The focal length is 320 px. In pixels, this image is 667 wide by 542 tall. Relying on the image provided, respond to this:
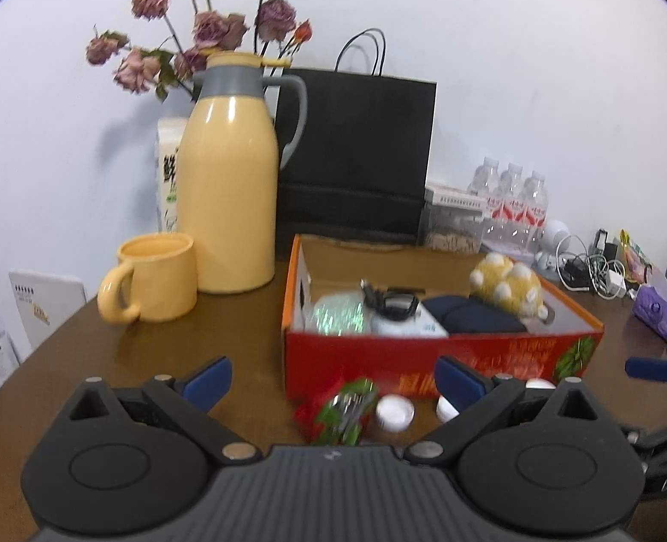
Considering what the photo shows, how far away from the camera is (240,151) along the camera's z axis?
1.143 ft

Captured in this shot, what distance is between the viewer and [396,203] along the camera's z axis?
508 mm

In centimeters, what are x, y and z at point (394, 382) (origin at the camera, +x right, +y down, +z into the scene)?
(4.7, 8.6, 23.5)

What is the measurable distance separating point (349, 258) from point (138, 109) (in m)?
0.568

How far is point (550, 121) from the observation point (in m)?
0.547

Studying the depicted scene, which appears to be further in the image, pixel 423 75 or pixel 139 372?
pixel 423 75

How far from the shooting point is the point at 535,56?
19.22 inches

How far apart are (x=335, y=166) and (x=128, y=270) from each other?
0.347 metres

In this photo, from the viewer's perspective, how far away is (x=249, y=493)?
0.045 m

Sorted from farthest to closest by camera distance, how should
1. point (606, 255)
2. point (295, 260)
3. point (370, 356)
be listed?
point (606, 255) → point (295, 260) → point (370, 356)

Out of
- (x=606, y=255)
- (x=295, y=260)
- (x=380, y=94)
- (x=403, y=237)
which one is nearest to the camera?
(x=295, y=260)

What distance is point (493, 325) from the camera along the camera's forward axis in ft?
0.935

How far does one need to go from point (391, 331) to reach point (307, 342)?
0.093 meters

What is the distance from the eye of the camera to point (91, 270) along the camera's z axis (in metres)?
0.668

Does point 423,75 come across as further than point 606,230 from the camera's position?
No

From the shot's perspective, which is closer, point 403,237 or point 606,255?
point 403,237

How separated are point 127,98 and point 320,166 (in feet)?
1.600

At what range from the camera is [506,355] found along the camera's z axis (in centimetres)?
23.4

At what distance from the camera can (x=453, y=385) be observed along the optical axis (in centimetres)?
11.6

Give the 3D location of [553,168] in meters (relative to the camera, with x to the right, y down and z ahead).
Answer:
(0.513, -0.244, 0.587)

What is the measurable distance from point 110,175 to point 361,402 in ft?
2.397

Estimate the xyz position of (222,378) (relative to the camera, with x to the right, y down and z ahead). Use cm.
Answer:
(-4.7, 4.5, 12.3)

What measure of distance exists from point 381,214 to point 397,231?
0.130 ft
